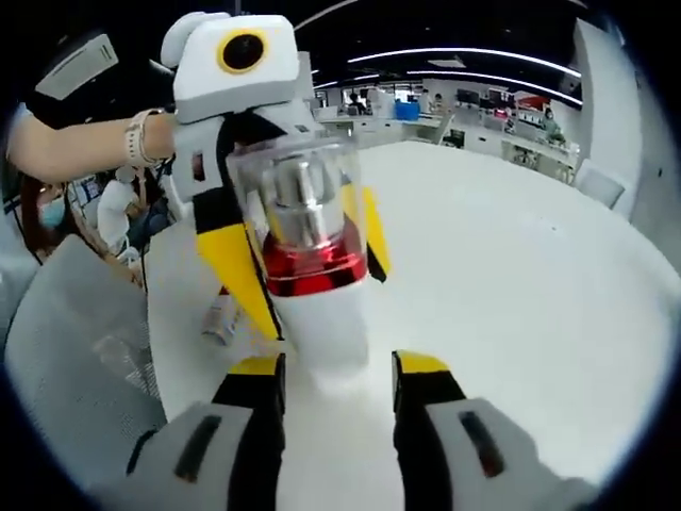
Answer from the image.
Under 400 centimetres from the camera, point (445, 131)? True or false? True.
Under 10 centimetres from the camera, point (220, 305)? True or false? False.
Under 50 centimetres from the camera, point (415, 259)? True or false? True.
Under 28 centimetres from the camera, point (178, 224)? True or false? False.
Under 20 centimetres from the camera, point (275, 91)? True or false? True.
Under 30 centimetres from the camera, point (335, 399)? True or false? True.
